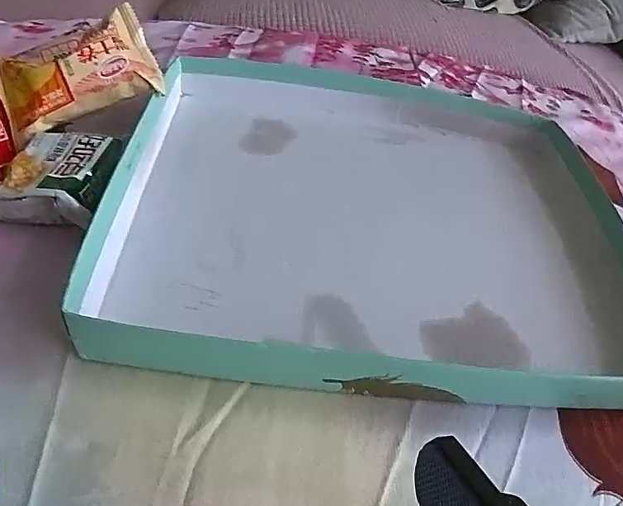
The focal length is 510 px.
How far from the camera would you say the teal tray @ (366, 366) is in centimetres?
It's roughly 18.3 centimetres from the lens.
